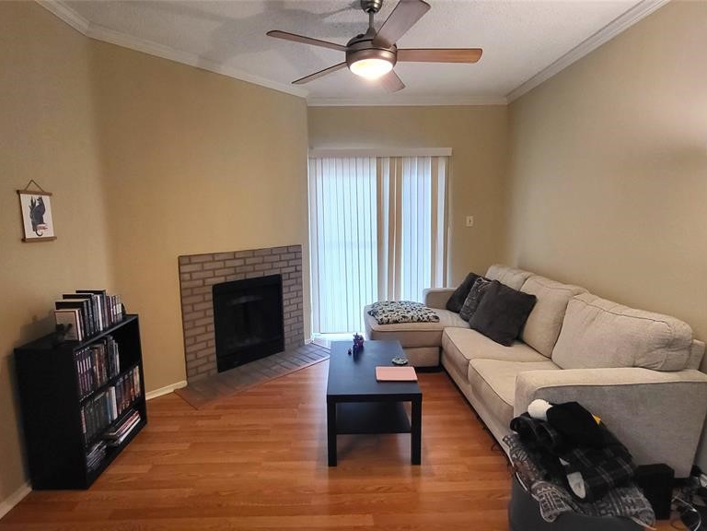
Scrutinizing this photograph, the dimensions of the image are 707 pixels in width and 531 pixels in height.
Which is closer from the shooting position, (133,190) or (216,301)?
(133,190)

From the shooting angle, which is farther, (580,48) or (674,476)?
(580,48)

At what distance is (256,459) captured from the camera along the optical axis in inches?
85.5

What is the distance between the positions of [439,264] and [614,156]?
6.74 feet

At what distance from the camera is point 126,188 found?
2.67m

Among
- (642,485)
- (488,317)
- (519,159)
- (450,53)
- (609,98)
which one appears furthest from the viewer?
(519,159)

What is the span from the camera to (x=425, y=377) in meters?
3.24

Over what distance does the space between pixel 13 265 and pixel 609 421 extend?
3.02 meters

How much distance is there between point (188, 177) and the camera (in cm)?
296

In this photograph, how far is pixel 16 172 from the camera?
1.90 meters

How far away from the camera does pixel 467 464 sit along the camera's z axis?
2.11 metres

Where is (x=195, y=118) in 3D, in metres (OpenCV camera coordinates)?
(-1.27, -1.18, 2.97)

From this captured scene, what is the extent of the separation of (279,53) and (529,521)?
10.7ft

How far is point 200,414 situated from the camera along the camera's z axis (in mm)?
2660

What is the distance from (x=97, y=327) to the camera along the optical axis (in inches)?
82.9

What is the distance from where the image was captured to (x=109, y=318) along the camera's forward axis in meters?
2.21

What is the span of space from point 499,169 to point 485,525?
3.47 meters

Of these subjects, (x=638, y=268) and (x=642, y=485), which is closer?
(x=642, y=485)

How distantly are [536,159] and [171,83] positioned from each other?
10.5 feet

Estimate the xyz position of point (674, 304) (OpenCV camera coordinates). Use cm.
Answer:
(175, 21, 203)

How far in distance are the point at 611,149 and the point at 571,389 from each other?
170 cm

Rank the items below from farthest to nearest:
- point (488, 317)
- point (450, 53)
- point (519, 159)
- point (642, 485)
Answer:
point (519, 159), point (488, 317), point (450, 53), point (642, 485)

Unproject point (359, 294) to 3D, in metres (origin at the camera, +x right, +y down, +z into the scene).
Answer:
(0.07, 0.33, 4.25)
